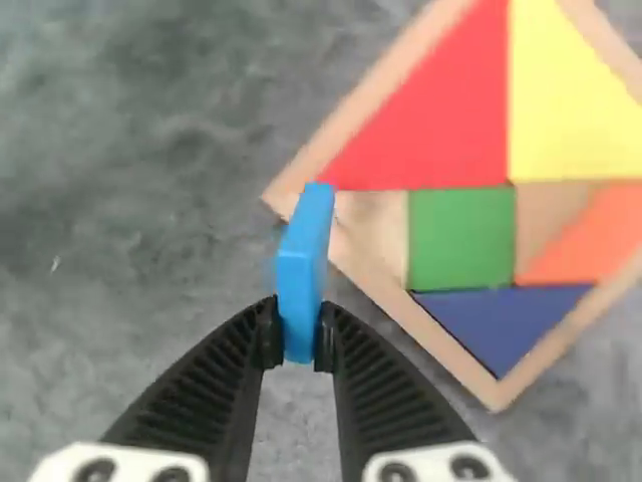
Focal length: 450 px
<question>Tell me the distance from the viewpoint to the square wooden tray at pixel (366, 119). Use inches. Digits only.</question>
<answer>6.1</answer>
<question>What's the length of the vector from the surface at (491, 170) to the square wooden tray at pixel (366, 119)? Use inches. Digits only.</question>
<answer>1.8</answer>
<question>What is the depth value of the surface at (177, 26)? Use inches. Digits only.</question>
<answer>5.9</answer>
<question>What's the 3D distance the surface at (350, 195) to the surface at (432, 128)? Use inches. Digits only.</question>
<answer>1.4</answer>
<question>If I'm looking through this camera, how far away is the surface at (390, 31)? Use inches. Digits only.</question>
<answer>6.1</answer>
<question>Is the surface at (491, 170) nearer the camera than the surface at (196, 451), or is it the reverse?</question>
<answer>surface at (196, 451)</answer>
